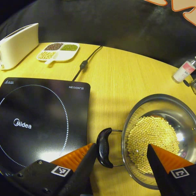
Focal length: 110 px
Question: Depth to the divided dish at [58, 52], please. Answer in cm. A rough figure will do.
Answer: 37 centimetres, roughly.

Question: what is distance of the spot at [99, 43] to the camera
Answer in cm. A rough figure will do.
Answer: That's 44 centimetres.

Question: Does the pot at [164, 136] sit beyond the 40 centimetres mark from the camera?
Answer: no

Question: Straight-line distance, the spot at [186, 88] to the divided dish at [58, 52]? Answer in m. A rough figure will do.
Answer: I get 0.65 metres.

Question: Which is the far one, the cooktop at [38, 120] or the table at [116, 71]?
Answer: The farther one is the table.

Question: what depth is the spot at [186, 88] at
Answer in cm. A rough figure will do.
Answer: Roughly 40 centimetres.

